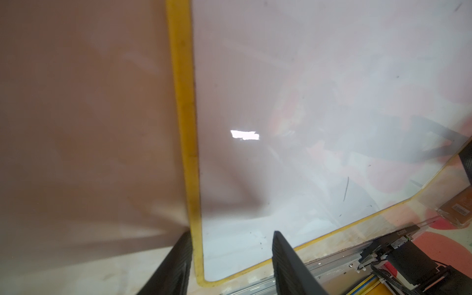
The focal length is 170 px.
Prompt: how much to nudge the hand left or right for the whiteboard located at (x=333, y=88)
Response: right 4.1cm

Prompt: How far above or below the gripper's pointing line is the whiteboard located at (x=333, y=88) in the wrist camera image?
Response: up 7.7cm

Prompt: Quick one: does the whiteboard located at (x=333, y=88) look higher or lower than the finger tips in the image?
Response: higher

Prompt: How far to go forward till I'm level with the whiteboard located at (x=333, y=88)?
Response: 0.8cm

